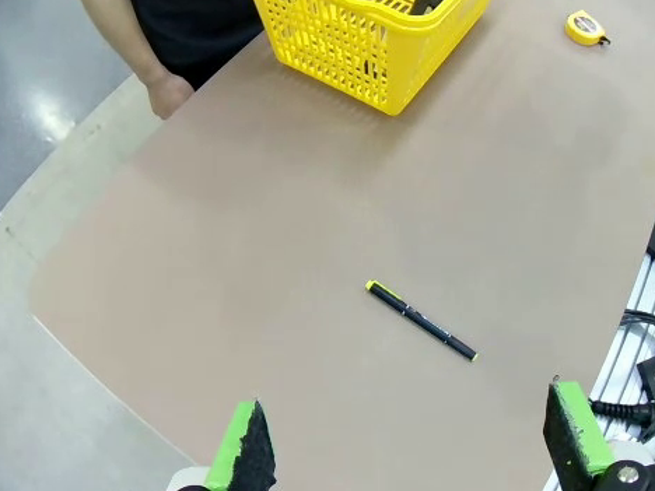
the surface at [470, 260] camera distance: 531 millimetres
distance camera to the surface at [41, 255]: 1540 millimetres
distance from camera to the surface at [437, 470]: 440 millimetres
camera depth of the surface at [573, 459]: 102 millimetres
